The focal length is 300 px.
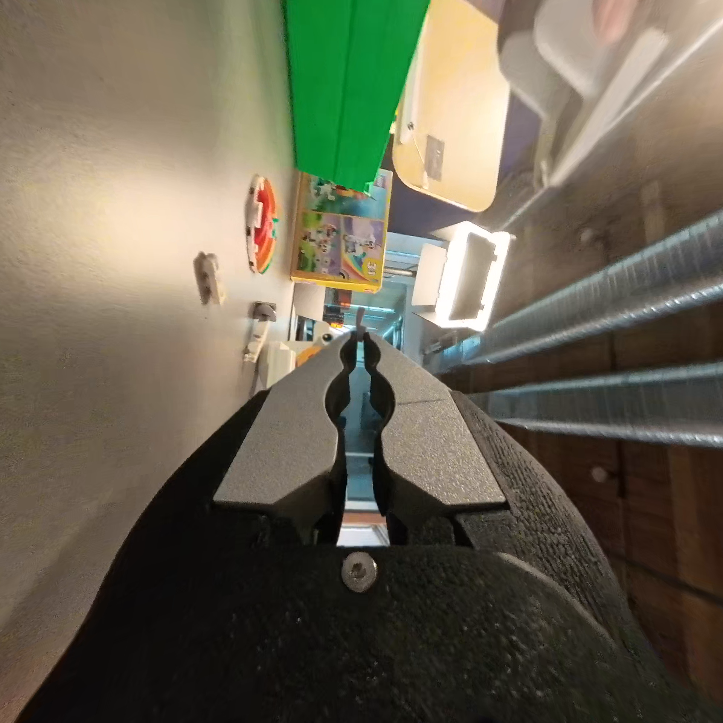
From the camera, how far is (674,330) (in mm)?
2255

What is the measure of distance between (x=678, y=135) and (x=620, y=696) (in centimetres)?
343.5

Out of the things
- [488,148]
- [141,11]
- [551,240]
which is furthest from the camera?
[551,240]

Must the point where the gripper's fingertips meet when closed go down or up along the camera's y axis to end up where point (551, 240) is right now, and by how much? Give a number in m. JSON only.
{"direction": "up", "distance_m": 1.255}

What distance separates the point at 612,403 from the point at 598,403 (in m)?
0.11

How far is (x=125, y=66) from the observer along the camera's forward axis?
0.07 meters

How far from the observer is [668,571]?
2146 millimetres

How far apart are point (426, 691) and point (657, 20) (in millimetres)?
246

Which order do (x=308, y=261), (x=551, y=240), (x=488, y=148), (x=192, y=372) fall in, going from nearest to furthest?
1. (x=192, y=372)
2. (x=308, y=261)
3. (x=488, y=148)
4. (x=551, y=240)

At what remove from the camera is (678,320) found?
2236mm

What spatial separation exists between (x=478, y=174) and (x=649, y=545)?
3.10 meters

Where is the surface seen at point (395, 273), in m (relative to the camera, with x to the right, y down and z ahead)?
(0.099, -0.258, 0.891)

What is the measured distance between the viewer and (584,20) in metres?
0.14

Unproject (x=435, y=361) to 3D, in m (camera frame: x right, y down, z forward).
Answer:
(1.215, -0.003, 4.955)

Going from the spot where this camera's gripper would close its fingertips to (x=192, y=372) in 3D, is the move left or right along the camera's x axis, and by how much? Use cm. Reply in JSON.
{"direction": "left", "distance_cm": 7.3}

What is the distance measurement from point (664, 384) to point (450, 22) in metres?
2.15

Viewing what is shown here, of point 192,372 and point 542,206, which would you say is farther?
point 542,206

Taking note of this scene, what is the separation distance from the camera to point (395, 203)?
6.689 feet

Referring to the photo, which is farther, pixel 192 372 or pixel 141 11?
pixel 192 372

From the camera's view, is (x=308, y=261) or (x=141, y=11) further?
(x=308, y=261)

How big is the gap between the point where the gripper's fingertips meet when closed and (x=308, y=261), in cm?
35.5

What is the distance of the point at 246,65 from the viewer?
160 mm

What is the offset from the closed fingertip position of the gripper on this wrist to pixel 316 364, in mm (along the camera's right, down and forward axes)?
(-16, 15, -44)

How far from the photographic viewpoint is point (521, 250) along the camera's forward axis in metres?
3.56

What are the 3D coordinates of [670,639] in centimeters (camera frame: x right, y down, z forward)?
(213.0, 191.5, 208.8)

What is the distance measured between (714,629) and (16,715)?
3018mm

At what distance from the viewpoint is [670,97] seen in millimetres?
2179
